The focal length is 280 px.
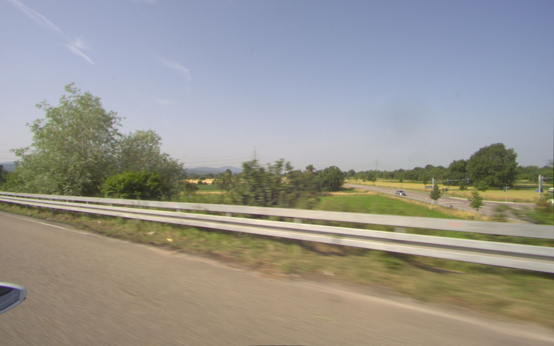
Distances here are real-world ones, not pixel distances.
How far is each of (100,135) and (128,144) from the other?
96.8 inches

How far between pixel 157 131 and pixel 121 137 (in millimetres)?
2811

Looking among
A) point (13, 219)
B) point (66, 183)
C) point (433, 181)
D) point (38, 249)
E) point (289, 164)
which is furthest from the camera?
point (433, 181)

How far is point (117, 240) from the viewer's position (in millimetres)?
7685

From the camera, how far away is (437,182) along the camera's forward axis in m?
56.5

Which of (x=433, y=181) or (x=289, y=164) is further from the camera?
(x=433, y=181)

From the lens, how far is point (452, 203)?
67.6 meters

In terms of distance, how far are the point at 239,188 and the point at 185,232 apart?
14.9 ft

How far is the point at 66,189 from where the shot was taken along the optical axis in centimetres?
1691

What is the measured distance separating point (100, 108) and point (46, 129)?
14.5ft

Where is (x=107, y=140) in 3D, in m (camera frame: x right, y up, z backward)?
(-11.22, 2.42, -18.74)

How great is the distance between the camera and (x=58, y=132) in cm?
1643

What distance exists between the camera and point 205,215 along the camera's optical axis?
24.9ft

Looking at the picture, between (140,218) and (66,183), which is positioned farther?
(66,183)

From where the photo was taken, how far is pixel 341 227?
768 centimetres

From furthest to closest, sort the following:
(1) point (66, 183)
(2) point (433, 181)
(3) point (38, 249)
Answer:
(2) point (433, 181) > (1) point (66, 183) > (3) point (38, 249)

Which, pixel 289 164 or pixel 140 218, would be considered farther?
pixel 289 164

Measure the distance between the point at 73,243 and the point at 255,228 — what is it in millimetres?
4975

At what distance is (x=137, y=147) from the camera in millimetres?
20409

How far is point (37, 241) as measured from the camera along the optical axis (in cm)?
758

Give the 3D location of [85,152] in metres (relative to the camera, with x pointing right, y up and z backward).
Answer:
(-11.81, 1.55, -17.41)

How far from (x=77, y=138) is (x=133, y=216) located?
13.6 meters

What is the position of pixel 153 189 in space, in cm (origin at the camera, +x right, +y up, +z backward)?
(-725, -63, -1654)
